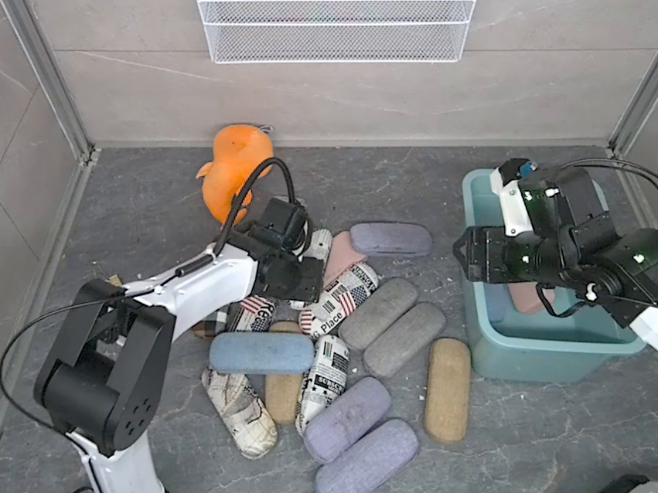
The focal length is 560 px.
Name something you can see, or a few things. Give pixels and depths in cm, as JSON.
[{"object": "newspaper print case", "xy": [329, 377], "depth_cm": 85.9}, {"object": "white wire mesh basket", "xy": [251, 16], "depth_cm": 90.1}, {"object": "grey fabric glasses case", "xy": [413, 332], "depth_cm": 91.6}]
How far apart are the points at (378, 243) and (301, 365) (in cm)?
26.2
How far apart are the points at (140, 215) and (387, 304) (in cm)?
51.9
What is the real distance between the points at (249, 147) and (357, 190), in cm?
23.6
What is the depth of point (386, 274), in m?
1.024
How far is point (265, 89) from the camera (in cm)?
117.0
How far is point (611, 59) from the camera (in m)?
1.108
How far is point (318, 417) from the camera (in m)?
0.805
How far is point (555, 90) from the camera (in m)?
1.168
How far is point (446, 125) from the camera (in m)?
1.229
